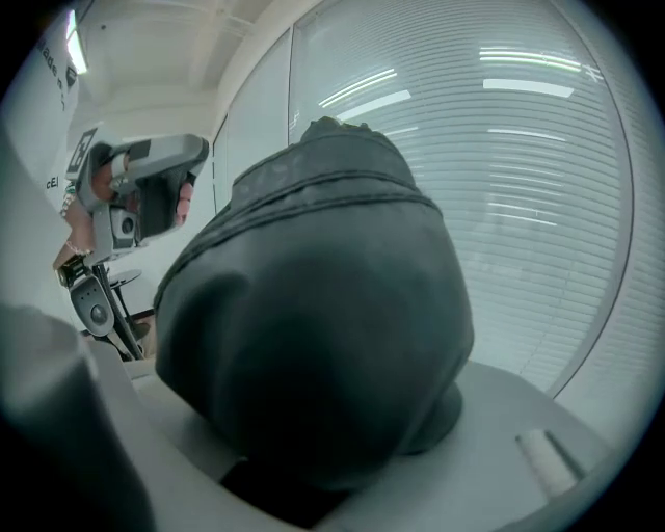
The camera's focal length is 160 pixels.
Between pixel (205, 171) and pixel (447, 190), the one closer to the camera is pixel (447, 190).
In terms of distance to the camera, between pixel (191, 220) and pixel (448, 205) the larger belongs to pixel (191, 220).
Between pixel (210, 173) and pixel (376, 127), the one more in the foreground is pixel (376, 127).
Along the camera's viewing axis, pixel (418, 127) is 354 mm out.
